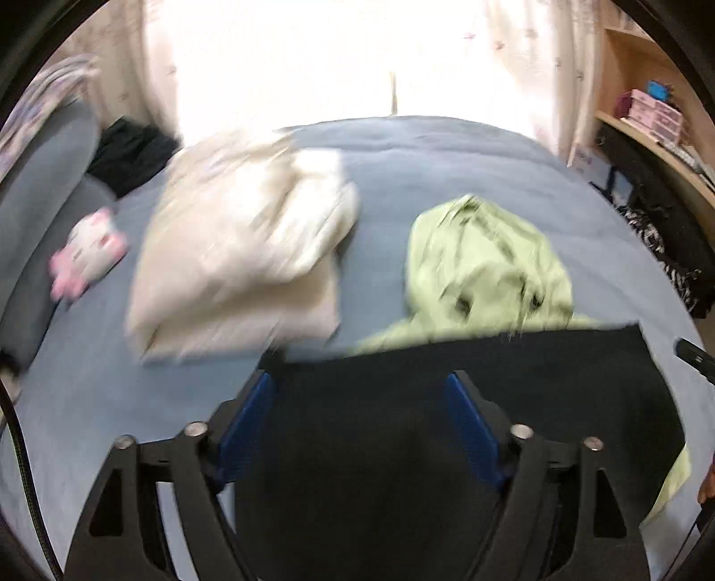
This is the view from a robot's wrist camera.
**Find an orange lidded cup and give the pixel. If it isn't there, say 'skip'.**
skip

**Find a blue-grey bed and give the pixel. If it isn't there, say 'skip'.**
(447, 157)

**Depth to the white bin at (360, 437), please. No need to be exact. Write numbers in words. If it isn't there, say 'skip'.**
skip

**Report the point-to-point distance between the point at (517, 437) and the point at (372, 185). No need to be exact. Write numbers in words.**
Five hundred eight millimetres.

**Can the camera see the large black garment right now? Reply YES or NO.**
YES.

